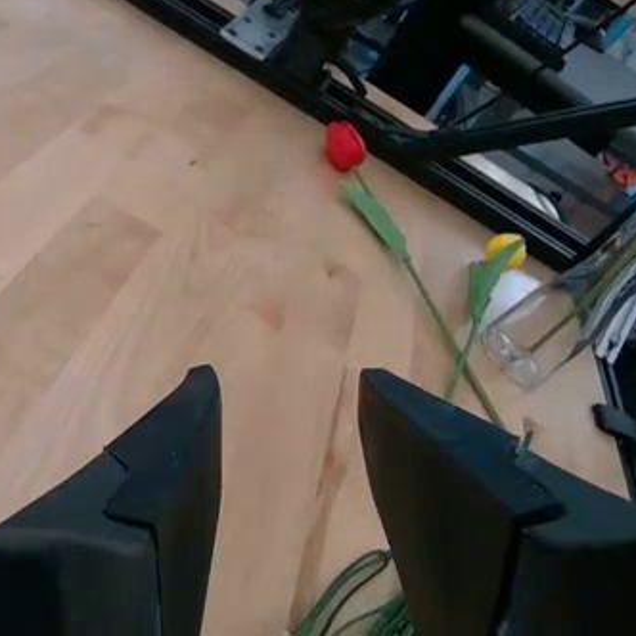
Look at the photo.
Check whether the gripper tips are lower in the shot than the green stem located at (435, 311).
yes
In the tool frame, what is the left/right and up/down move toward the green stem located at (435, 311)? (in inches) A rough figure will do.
right 6 inches, down 4 inches
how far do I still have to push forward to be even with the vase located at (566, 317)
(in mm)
roughly 328 millimetres
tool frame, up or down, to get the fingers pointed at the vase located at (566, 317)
down
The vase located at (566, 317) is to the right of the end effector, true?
yes
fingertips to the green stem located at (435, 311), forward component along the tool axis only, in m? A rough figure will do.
roughly 0.34 metres
